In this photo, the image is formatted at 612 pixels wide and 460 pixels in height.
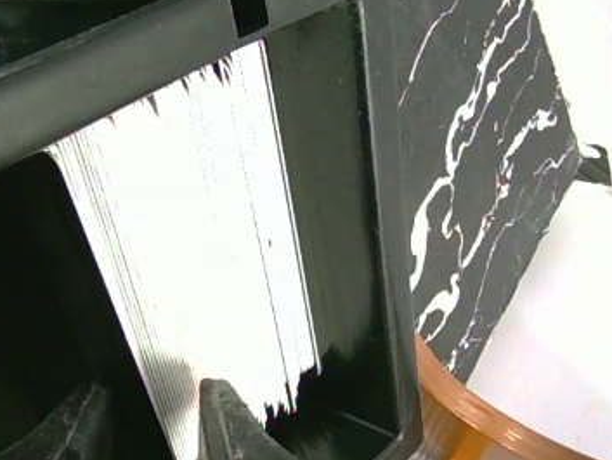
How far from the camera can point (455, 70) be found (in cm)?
31.5

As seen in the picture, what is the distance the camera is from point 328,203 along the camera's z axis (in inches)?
5.91

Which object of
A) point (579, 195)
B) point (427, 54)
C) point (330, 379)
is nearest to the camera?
point (330, 379)

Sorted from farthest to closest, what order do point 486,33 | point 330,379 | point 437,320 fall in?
point 437,320 > point 486,33 > point 330,379

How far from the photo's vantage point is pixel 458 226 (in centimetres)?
34.8

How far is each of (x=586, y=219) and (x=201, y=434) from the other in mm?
386

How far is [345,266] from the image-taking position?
157 mm

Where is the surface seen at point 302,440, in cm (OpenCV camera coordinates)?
(-0.1, 4.6, 16.4)

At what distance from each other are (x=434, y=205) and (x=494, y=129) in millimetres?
52

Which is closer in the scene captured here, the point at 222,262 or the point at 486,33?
the point at 222,262

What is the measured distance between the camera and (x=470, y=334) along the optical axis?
0.383 meters

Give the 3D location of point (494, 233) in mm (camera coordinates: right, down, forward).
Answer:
(88, 3, 378)

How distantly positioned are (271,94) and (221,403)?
0.180 ft

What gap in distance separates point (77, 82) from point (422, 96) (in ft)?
0.726

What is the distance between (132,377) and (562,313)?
0.357 m

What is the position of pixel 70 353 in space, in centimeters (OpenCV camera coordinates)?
(-3.9, 2.0, 11.9)

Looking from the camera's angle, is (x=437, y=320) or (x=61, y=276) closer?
(x=61, y=276)

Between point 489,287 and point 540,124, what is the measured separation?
0.081 meters

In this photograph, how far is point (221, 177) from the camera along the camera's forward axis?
0.432ft

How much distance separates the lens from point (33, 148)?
0.091 meters

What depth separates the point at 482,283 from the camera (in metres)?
0.380

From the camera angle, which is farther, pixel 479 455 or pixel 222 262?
pixel 479 455

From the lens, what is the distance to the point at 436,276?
1.121ft
